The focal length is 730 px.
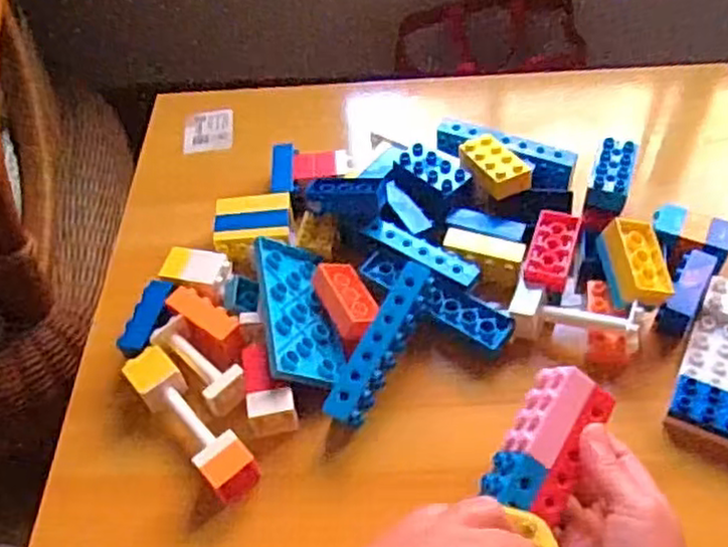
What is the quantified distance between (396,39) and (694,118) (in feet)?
2.164

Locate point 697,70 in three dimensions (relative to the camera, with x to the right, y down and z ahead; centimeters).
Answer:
(65.0, -39.5, 141.5)

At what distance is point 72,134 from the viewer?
3.488ft

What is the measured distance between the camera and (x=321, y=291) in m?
0.581

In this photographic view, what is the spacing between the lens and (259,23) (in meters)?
1.215

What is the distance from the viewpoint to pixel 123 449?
0.530 m

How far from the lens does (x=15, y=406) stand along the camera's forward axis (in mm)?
819

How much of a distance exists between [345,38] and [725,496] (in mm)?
951

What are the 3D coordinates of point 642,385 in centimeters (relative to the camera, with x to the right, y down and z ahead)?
(20.2, 8.2, 52.8)

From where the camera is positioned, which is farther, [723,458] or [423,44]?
[423,44]

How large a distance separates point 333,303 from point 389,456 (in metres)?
0.125

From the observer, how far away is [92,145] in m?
1.054

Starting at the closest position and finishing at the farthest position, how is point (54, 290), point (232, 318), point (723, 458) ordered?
1. point (723, 458)
2. point (232, 318)
3. point (54, 290)

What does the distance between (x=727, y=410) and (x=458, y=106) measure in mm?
1213

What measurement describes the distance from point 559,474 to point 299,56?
952 mm

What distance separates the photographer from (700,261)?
1.820 feet

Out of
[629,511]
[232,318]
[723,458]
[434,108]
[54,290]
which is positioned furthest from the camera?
[434,108]

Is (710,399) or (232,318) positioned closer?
(710,399)

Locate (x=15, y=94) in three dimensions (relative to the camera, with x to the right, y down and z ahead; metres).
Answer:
(-0.414, -0.213, 0.863)

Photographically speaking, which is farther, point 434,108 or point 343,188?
point 434,108

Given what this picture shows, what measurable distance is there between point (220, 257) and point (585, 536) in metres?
0.346

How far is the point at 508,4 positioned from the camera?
1.213 metres

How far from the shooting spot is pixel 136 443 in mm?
533
